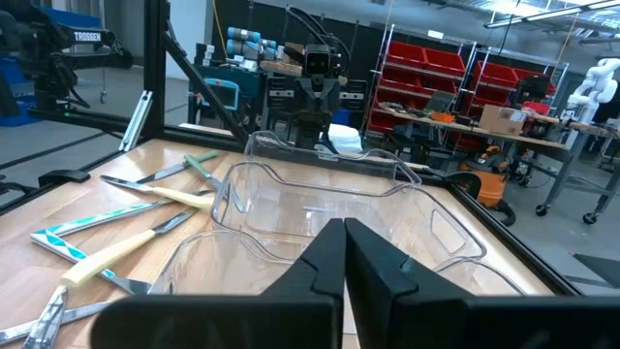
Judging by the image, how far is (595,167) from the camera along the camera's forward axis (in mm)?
3755

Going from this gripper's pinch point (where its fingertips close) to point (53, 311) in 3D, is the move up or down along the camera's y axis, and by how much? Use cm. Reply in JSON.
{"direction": "down", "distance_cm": 9.8}

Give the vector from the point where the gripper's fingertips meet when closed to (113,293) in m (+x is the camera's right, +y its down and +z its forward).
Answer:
(-0.201, 0.094, 0.188)

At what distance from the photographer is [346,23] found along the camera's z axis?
388.2 cm

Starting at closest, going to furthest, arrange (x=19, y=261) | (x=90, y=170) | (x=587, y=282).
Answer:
(x=19, y=261)
(x=90, y=170)
(x=587, y=282)

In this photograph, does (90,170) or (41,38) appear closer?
(90,170)

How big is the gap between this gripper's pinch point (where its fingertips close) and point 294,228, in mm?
349

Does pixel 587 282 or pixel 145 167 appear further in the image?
pixel 587 282

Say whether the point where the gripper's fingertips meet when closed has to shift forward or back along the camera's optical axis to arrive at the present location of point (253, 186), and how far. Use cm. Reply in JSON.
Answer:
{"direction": "forward", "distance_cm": 30.6}

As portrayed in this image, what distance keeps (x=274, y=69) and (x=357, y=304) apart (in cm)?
247.8

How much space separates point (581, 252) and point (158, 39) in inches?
128.77

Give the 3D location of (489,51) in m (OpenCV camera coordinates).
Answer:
(2.310, -1.617, 4.066)

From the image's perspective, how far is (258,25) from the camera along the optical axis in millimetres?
3428

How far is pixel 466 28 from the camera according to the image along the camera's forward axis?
4.30 metres

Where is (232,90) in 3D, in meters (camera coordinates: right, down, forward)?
(-0.614, -0.649, 2.391)

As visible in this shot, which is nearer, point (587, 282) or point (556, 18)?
point (587, 282)

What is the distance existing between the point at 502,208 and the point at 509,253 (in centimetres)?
296.5

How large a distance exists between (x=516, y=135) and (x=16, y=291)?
11.312 feet

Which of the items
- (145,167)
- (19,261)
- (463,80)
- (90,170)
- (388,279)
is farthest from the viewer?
(463,80)

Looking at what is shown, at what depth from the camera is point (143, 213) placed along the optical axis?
426 mm

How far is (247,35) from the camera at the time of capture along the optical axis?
7.871 ft

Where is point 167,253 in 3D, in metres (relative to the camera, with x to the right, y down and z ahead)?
(-0.169, 0.090, 0.363)

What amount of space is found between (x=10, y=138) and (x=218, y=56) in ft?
5.48

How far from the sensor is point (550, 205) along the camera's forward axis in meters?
3.17

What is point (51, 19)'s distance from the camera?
0.62 m

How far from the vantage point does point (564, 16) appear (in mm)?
4156

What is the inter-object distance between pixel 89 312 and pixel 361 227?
0.954 feet
